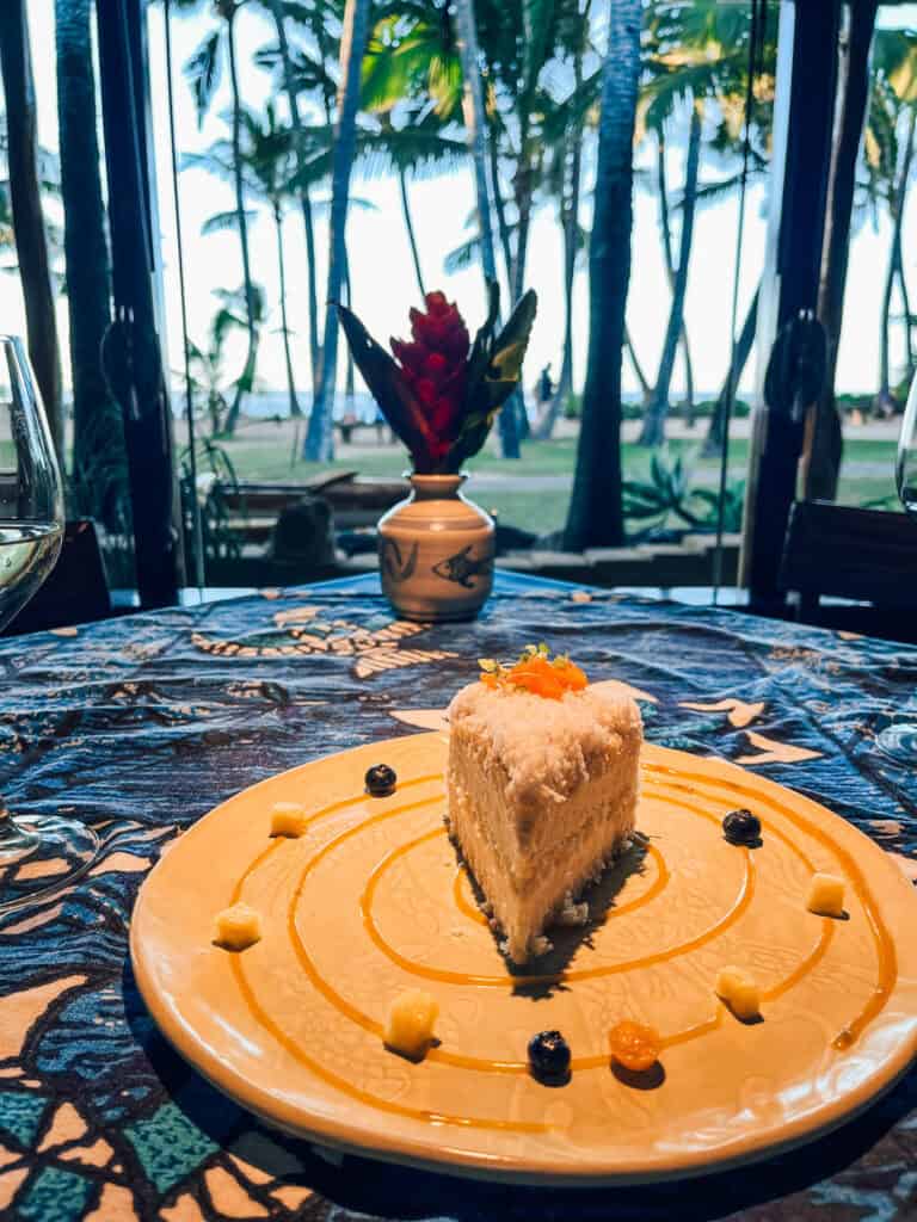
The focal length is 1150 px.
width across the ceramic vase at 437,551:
3.1 inches
